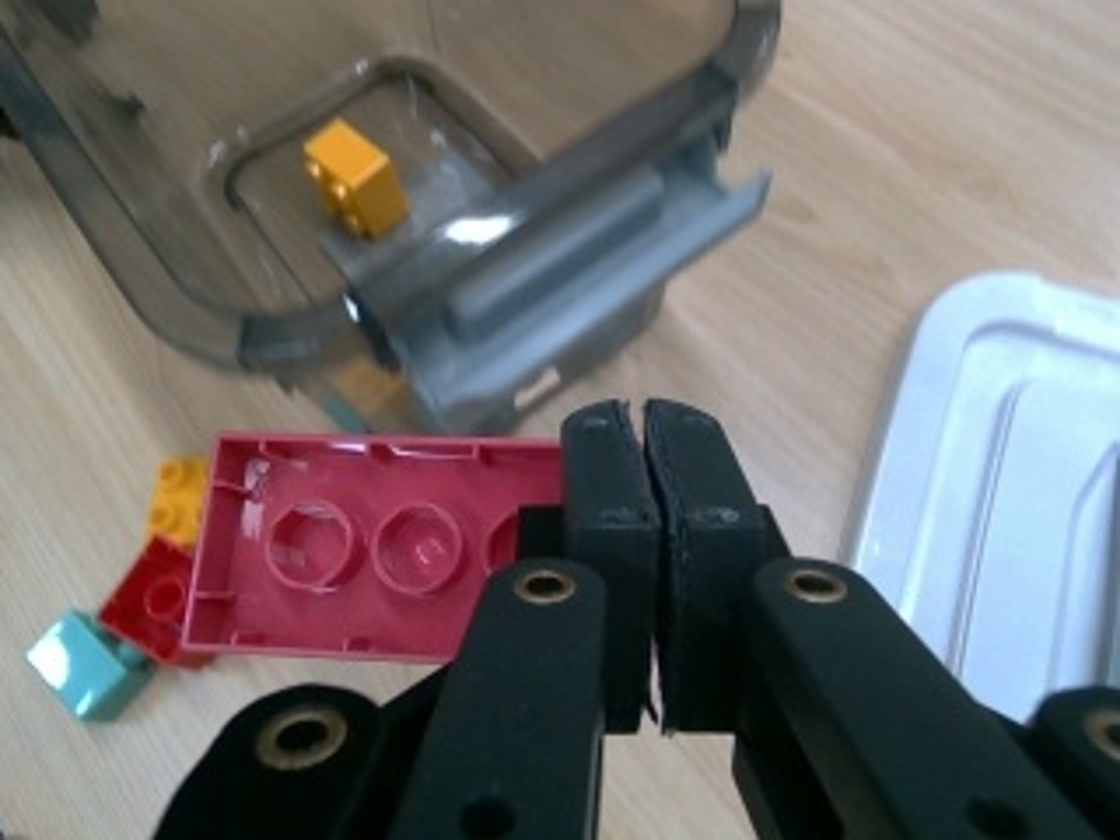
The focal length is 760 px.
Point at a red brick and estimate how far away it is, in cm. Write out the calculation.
Pixel: (362, 547)
Edge pixels: (369, 658), (373, 438)
Apparent size = sqrt((373 - 369)^2 + (658 - 438)^2) = 220 px
Real size: about 3.1 cm
Depth = focal length * real size / apparent size = 760 * 3.1 / 220 = 10.7 cm
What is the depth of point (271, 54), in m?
0.363
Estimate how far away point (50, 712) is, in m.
0.246
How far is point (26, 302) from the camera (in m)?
0.315
